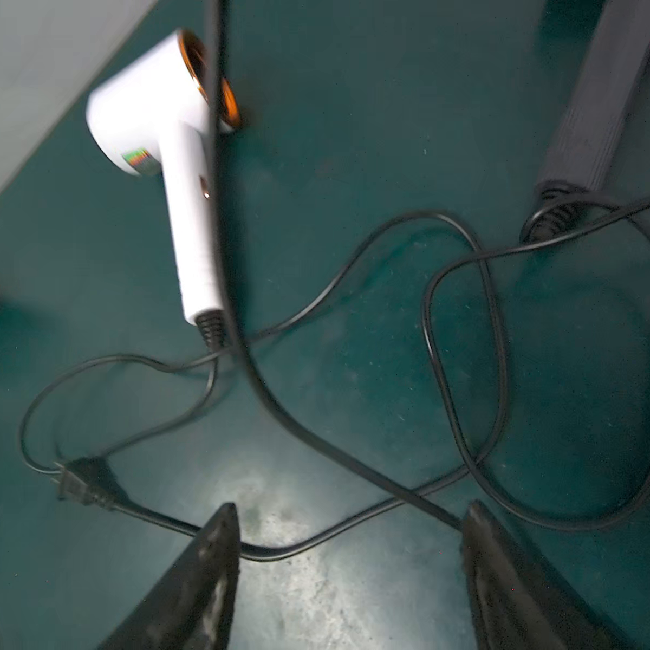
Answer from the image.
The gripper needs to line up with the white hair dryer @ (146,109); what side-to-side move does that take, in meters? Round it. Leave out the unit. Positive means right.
-0.17
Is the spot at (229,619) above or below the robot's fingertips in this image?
Below.
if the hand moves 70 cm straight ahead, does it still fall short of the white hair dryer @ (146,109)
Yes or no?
No.
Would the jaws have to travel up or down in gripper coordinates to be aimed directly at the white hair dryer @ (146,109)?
up
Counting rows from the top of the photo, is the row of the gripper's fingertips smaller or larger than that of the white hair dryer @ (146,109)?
Larger.
